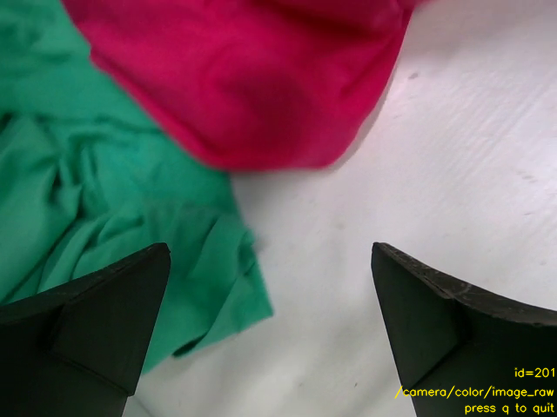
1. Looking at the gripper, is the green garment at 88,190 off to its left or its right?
left
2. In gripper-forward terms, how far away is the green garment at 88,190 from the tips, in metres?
0.066
